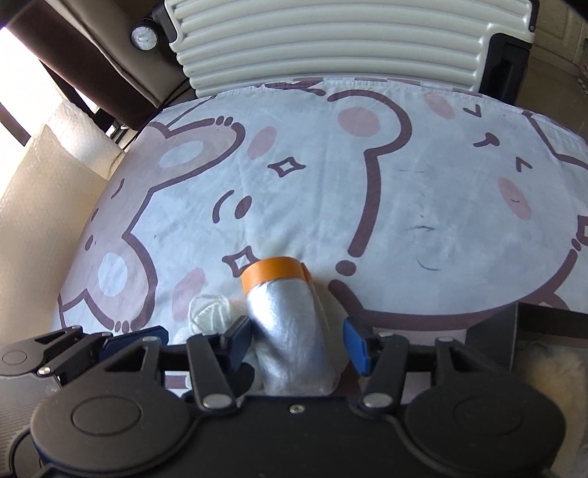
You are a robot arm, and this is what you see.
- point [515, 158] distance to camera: 8.1 inches.
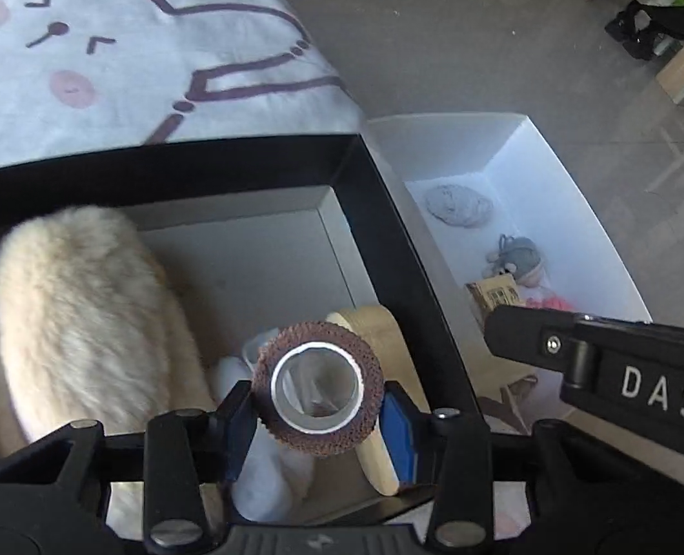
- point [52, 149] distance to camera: 9.8 inches.
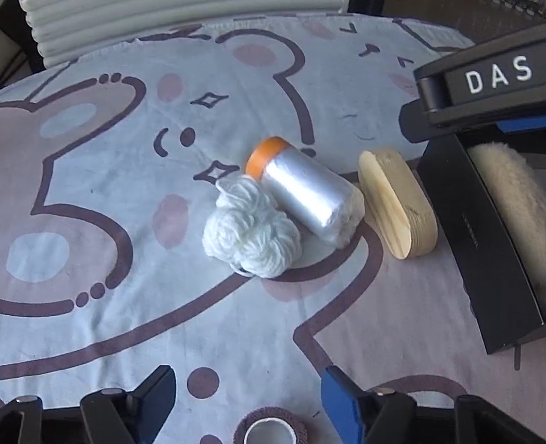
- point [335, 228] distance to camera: 10.4 inches.
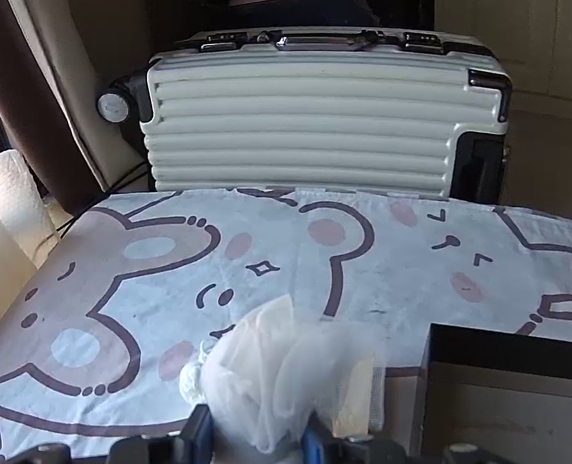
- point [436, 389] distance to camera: 13.9 inches.
